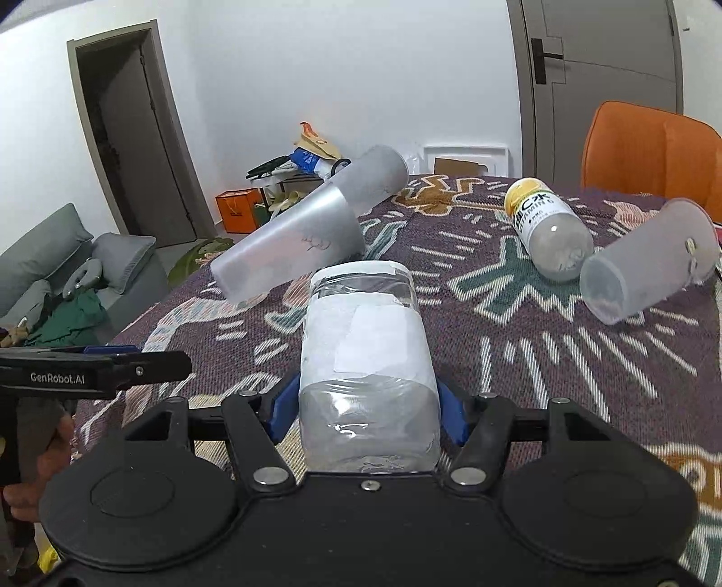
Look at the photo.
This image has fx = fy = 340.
Q1. Length of the straight line joining the white label at (366,357) and point (533,333)?
A1. 6.5 inches

Q2. Which lies at a shorter distance from the camera: point (275,45) or point (107,298)?
A2. Point (107,298)

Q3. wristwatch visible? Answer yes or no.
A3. No

Q4. Give the depth of point (159,335) relative to the camera.
A4. 12.4 inches

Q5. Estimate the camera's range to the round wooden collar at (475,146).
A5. Round wooden collar not visible

Q6. How far back from the lens is the yellow-capped vitamin drink bottle?
A6. 10.2 inches

